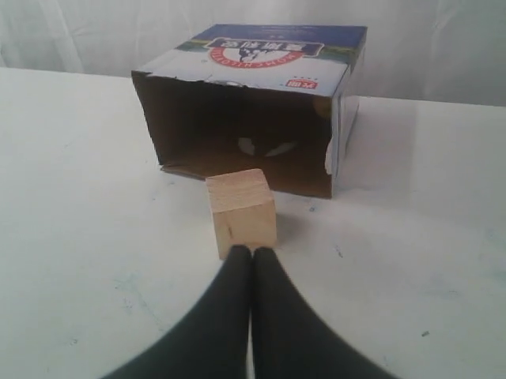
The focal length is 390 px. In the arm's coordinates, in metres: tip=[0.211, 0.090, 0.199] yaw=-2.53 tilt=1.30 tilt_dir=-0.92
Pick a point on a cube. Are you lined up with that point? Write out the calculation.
Cube: pixel (241, 199)
Where the gripper would land, going straight down: below the picture
Gap right in the picture ≈ -0.025 m
Gap up in the picture ≈ 0.206 m
Picture right, in the arm's axes = (cos(yaw), sin(yaw)) = (cos(-2.53), sin(-2.53)) = (-0.819, -0.574)
Picture up, in the arm's axes = (-sin(yaw), cos(yaw)) = (0.574, -0.819)
Move = gap right × picture right + gap up × picture up = -0.025 × (-0.819, -0.574) + 0.206 × (0.574, -0.819) = (0.139, -0.154) m
Goal = tip + move = (0.211, 0.090) + (0.139, -0.154) = (0.350, -0.064) m
Distance to move = √(0.139² + (-0.154)²) = 0.207 m
Lined up (within 0.02 m)? 0.207 ≥ 0.02, so no
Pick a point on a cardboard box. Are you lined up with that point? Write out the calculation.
Cardboard box: pixel (245, 96)
Where the gripper would land, going straight down: below the picture
Gap right in the picture ≈ -0.015 m
Gap up in the picture ≈ 0.304 m
Picture right, in the arm's axes = (cos(yaw), sin(yaw)) = (cos(-2.53), sin(-2.53)) = (-0.819, -0.574)
Picture up, in the arm's axes = (-sin(yaw), cos(yaw)) = (0.574, -0.819)
Move = gap right × picture right + gap up × picture up = -0.015 × (-0.819, -0.574) + 0.304 × (0.574, -0.819) = (0.187, -0.240) m
Goal = tip + move = (0.211, 0.090) + (0.187, -0.240) = (0.398, -0.150) m
Distance to move = √(0.187² + (-0.240)²) = 0.304 m
Lined up (within 0.02 m)? 0.304 ≥ 0.02, so no
